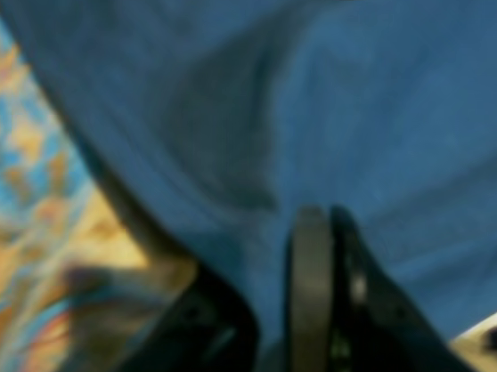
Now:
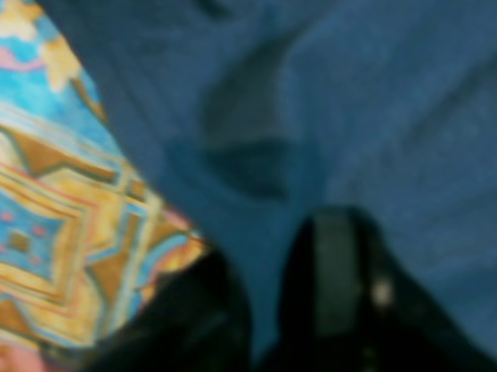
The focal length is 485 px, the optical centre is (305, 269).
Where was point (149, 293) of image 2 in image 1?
[26, 355]
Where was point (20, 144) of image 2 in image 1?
out of view
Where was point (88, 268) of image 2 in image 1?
out of view
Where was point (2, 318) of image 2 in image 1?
out of view
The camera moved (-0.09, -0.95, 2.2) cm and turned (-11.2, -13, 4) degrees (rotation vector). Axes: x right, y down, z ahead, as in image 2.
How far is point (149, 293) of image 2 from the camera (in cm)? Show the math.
Match in image 1: (26, 355)
Lens distortion: small
Corrected for the turn = (26, 355) rotated by (11.2, 13, -4) degrees = (164, 269)
Disparity in y = 269 - 293 = -24 px
Pixels from centre = 269 - 269 = 0 px
Depth = (focal length * move down - pixels from centre * move ahead) / disparity = (485 * (-0.95) - 0 * 2.2) / (-24) = (-460.75 - 0) / (-24) = -460.75 / (-24) = 19.2 cm
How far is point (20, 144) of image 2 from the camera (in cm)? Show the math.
Match in image 1: out of view, so can't triangulate
Depth: about 17.4 cm
